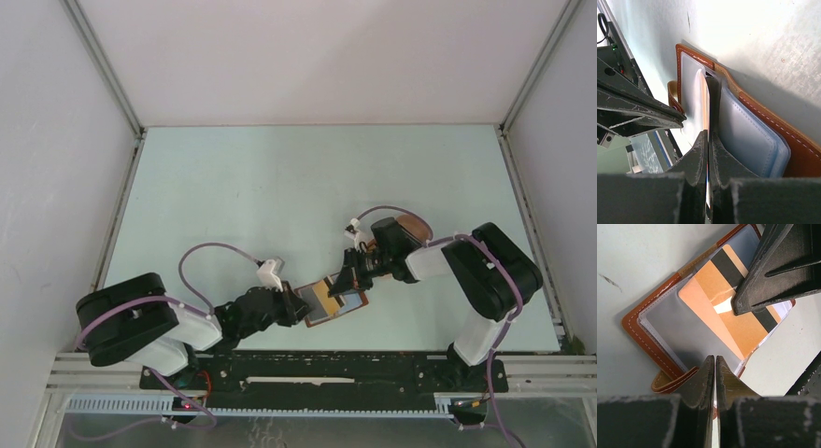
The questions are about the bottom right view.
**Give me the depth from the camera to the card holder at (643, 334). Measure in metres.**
0.126

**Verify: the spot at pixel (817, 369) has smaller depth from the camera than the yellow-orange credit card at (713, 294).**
No.

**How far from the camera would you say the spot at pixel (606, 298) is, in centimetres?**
11.9

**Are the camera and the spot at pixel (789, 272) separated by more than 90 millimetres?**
Yes.

